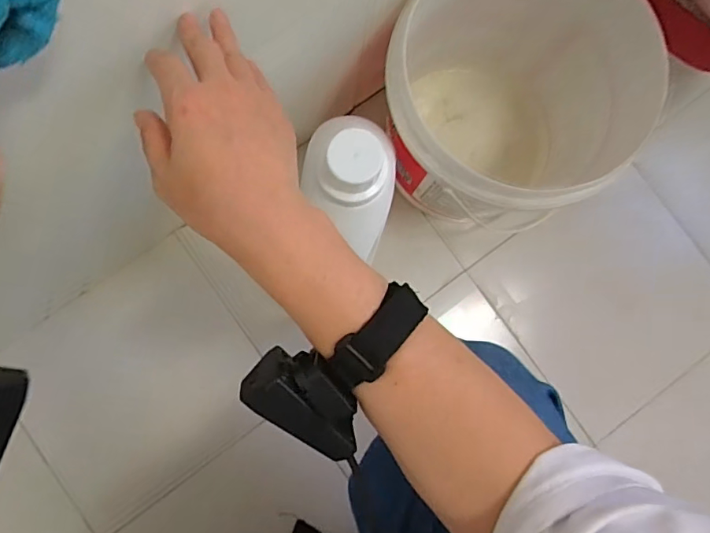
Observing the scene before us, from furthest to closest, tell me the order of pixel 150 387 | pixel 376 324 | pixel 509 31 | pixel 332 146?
pixel 150 387, pixel 509 31, pixel 332 146, pixel 376 324

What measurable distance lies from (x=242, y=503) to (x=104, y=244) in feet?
1.276

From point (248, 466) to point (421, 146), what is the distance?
48.1 cm

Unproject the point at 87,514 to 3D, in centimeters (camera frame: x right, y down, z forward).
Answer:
(-34.2, 31.6, 65.8)

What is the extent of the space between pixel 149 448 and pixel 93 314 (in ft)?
0.638

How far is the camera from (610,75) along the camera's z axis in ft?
1.884

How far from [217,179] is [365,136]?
16.1 centimetres

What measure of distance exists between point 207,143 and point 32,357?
1.782ft

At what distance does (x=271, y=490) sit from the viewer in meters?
0.684

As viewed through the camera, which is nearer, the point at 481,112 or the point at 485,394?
the point at 485,394

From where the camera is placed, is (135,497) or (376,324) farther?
(135,497)

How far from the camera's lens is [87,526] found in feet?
2.150

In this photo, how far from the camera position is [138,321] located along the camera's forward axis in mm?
693

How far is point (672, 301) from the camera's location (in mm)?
749

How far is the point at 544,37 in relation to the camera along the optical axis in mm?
612

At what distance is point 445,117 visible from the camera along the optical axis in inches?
28.82

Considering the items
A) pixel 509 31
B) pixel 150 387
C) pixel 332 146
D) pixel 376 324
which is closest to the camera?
pixel 376 324

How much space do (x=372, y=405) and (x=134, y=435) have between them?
53.2 centimetres

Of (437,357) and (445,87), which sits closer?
(437,357)

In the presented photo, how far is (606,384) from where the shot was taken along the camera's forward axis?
31.77 inches

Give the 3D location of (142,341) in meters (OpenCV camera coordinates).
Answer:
(-0.291, 0.101, 0.695)

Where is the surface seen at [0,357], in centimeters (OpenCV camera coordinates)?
(-44.1, 11.3, 63.1)

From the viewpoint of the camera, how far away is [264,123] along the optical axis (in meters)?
0.286
